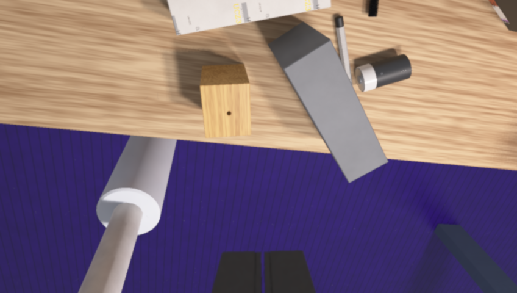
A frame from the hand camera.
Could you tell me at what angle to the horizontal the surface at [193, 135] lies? about 0°
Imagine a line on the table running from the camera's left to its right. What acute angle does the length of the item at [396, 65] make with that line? about 15°
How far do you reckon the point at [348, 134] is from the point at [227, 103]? about 14 cm
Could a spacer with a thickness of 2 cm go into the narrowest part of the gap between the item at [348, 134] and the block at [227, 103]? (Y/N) Y
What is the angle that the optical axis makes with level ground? about 60°
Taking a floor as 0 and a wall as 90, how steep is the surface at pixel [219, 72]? about 90°
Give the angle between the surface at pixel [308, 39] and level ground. about 90°
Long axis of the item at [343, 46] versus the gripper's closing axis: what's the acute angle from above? about 75°
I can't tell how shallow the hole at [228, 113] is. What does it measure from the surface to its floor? about 1 cm
